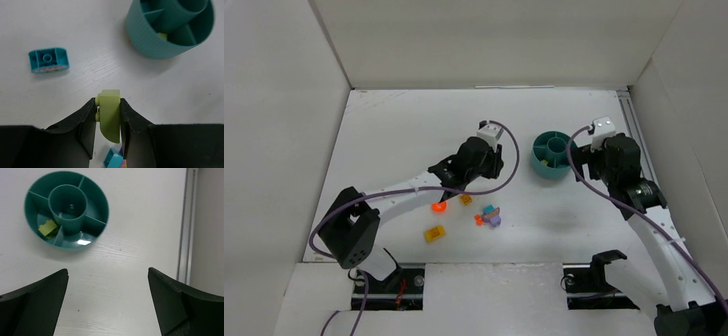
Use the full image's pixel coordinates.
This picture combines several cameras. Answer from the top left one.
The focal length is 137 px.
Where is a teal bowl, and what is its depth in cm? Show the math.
Pixel: (157, 46)
Edge pixels: (126, 29), (212, 29)
Size in pixels = 212 - 126 = 86 px
Physical size ≈ 15.4 cm
Depth = focal length · physical size / size in pixels = 137 · 15.4 / 86 = 24.5 cm
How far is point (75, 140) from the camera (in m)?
0.063
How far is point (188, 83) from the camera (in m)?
0.324
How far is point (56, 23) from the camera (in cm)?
27.4
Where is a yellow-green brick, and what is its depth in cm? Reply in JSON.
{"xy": [110, 117], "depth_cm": 13.0}
